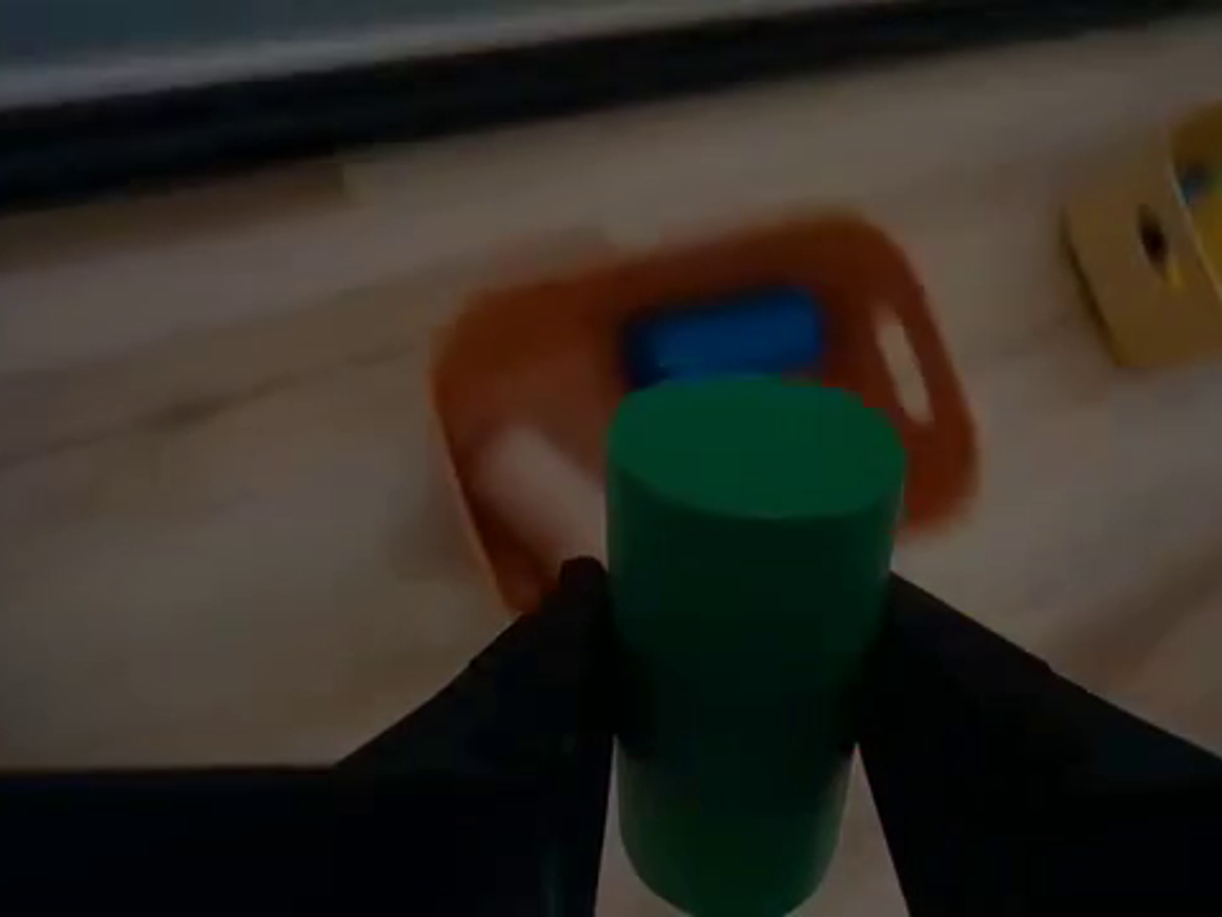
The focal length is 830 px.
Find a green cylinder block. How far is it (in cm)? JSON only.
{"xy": [754, 635], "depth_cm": 8.0}
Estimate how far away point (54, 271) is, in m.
0.224
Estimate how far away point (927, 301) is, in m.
0.255
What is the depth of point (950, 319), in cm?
33.1
